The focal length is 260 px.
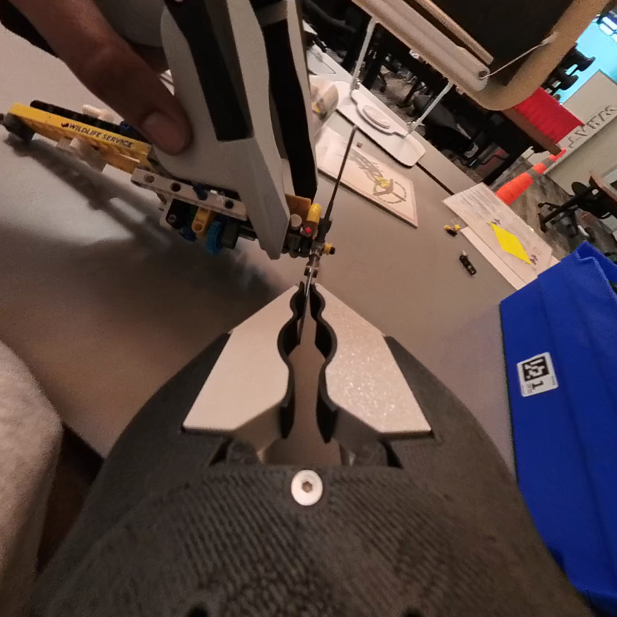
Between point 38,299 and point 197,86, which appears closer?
point 197,86

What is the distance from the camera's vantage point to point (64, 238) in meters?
0.155

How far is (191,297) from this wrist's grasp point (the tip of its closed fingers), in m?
0.079

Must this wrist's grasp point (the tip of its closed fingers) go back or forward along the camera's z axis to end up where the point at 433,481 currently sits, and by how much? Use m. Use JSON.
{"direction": "back", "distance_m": 0.098}

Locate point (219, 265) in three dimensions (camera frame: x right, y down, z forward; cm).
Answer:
(-6.6, -3.1, 19.1)

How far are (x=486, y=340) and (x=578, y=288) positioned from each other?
0.301 ft

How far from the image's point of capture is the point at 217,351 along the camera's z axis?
8.7cm

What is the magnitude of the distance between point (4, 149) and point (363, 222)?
29.5 centimetres

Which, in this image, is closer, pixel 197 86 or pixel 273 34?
pixel 197 86

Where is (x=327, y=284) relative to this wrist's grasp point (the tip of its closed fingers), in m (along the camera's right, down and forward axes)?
(0.017, -0.007, 0.077)

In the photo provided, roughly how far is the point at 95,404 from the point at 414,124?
2.053ft

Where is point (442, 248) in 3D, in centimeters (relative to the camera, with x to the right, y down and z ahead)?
(18.7, -8.3, 35.9)

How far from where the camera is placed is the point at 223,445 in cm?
6.1

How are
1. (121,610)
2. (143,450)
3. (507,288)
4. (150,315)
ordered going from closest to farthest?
(121,610) → (143,450) → (150,315) → (507,288)

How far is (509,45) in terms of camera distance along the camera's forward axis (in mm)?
333

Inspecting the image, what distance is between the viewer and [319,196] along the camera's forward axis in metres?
0.293

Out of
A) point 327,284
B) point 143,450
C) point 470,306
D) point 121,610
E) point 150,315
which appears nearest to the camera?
point 121,610

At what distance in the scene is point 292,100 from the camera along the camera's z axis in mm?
136

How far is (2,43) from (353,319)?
1.174 ft

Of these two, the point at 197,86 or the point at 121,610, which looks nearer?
the point at 121,610

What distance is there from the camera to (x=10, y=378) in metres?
0.094

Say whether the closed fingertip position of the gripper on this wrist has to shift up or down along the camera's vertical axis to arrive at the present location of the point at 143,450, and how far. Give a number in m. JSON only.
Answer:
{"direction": "down", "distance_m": 0.047}

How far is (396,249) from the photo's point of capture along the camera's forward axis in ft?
1.008

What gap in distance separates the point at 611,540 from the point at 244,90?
0.282 metres

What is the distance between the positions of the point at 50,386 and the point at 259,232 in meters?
0.121

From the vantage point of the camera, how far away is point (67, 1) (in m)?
0.080

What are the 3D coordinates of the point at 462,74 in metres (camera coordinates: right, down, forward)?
(0.210, -0.318, 0.352)
